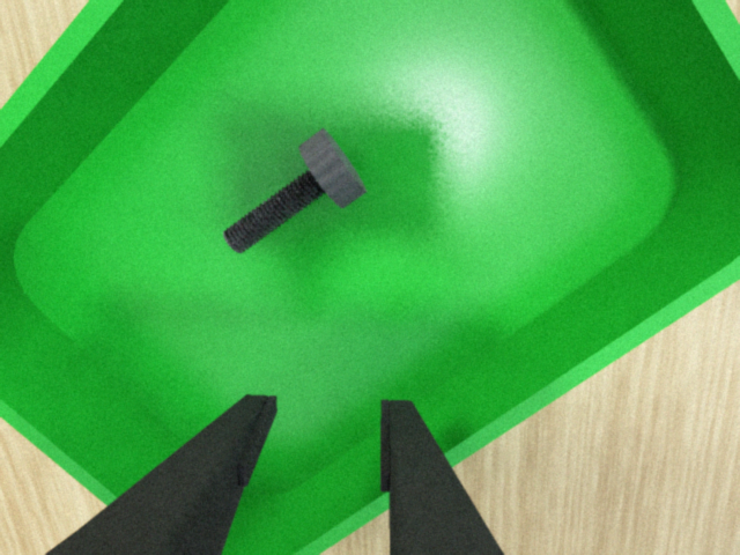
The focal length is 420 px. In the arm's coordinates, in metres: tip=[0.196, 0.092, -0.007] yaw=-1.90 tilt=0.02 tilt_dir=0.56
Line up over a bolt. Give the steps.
Bolt: pixel (301, 192)
Spot straight below the gripper: (342, 351)
Offset right in the picture ≈ -0.010 m
Offset up in the picture ≈ 0.051 m
Picture right, in the arm's axes = (cos(yaw), sin(yaw)) = (cos(-1.90), sin(-1.90)) = (-0.323, -0.946)
Picture up, in the arm's axes = (-sin(yaw), cos(yaw)) = (0.946, -0.323)
Move = offset right · picture right + offset up · picture up = -0.010 · (-0.323, -0.946) + 0.051 · (0.946, -0.323) = (0.051, -0.007) m
Goal = tip + move = (0.196, 0.092) + (0.051, -0.007) = (0.247, 0.085) m
Length of the move = √(0.051² + (-0.007)²) = 0.051 m
Lined up before moving (within 0.02 m)? 0.051 ≥ 0.02, so no
